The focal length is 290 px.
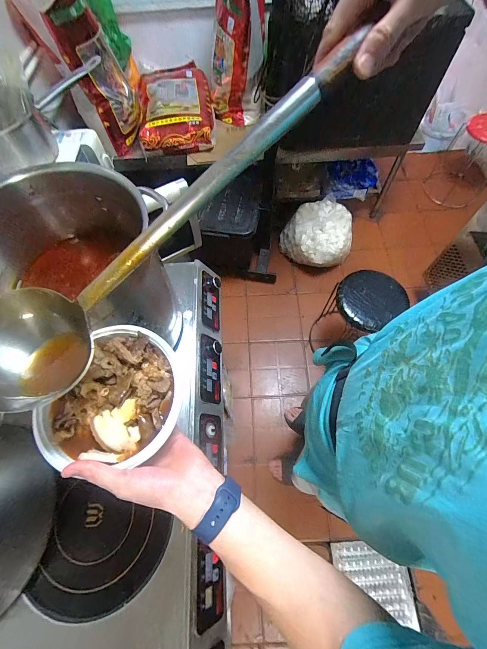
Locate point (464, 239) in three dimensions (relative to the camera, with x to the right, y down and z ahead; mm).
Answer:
(1020, -395, 1332)

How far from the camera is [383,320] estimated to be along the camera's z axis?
1.125 meters

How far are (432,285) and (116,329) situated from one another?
63.05 inches

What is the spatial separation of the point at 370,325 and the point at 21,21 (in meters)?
1.684

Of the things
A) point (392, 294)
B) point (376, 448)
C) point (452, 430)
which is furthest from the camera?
point (392, 294)

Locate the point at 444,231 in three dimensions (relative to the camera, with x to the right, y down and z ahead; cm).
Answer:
(140.7, -65.2, 201.5)

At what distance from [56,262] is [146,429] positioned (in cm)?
40.7

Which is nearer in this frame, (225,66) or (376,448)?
(376,448)

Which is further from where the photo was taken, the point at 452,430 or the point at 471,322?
the point at 471,322

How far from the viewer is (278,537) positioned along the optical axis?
0.291 metres

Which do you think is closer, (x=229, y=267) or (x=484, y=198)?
(x=229, y=267)

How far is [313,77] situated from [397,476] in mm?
348

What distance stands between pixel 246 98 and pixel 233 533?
166.4cm

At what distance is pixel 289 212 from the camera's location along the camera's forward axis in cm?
163.5

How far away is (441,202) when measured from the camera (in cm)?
204.7

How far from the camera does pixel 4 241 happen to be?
1.585ft

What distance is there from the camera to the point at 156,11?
3.775 ft

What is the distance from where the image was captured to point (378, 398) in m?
0.311

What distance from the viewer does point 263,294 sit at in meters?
1.694

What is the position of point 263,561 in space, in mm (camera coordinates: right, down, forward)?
(19, 225, 274)

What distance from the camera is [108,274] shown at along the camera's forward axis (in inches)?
10.58

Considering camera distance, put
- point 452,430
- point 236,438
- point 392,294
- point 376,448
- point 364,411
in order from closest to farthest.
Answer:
point 452,430 < point 376,448 < point 364,411 < point 392,294 < point 236,438

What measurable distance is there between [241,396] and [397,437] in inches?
47.44
